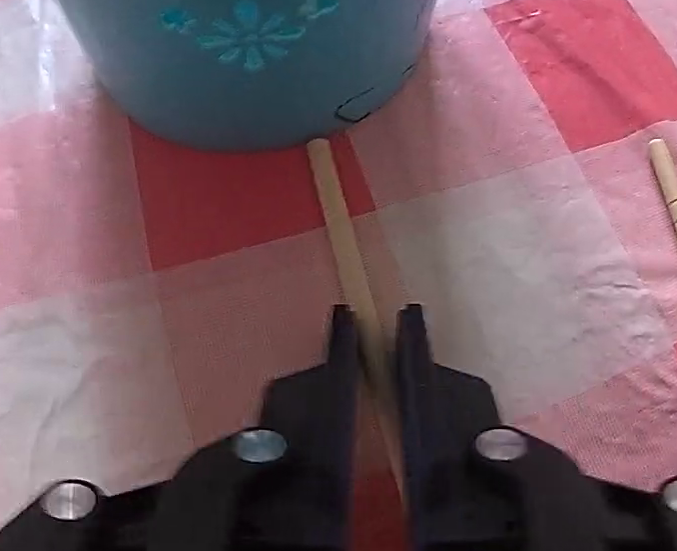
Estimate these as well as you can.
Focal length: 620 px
The surface at (342, 131): less than 10 inches from camera? -> yes
how far away is the surface at (255, 355) from the camera in this shot
Answer in inches. -> 5.1 inches
The surface at (479, 438) vs the surface at (629, 354): is the first one nearer the camera? -> yes
Which one is closer to the lens, the surface at (338, 409) or the surface at (630, 52), in this image? -> the surface at (338, 409)
Where along the depth axis is the surface at (573, 286), counting from the camera (inches)? -> 5.4 inches
